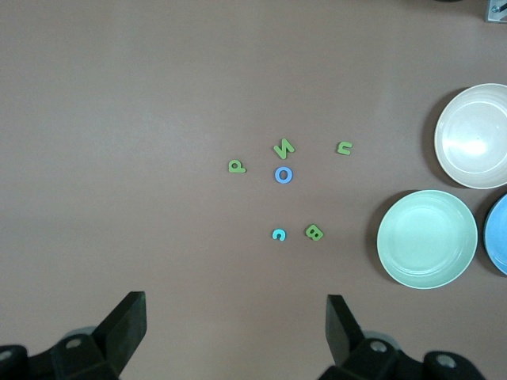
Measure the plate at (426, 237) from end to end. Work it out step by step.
Real size ≈ 19.4 cm
Opposite edges: (377, 239), (477, 239)
Size in pixels = 477 − 377 = 100 px
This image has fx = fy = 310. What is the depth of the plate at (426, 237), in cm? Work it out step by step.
Distance = focal length × real size ÷ size in pixels = 310 × 19.4 ÷ 100 = 60.1 cm
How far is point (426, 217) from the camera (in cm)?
61.0
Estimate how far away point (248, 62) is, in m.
0.583
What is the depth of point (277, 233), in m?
0.608
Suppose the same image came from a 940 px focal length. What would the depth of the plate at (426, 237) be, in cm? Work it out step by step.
Distance = focal length × real size ÷ size in pixels = 940 × 19.4 ÷ 100 = 182.4 cm
